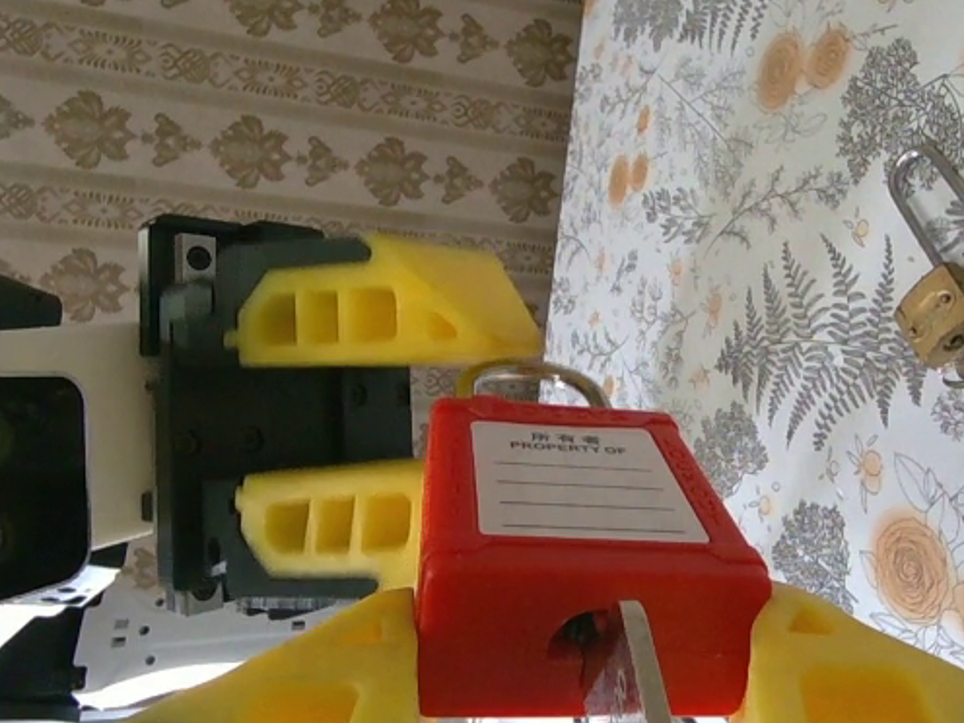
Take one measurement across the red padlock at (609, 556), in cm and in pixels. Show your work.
Actual size ≈ 3.7 cm
Endpoints: (420, 556), (758, 556)
Apparent size = 758 − 420 = 338 px
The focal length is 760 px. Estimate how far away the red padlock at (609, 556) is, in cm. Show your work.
Depth = focal length × actual size ÷ apparent size = 760 × 3.7 ÷ 338 = 8.3 cm
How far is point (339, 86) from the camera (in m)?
0.74
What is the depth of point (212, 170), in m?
0.72
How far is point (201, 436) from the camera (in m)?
0.17
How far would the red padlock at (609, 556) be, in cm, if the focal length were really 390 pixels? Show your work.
Depth = focal length × actual size ÷ apparent size = 390 × 3.7 ÷ 338 = 4.3 cm
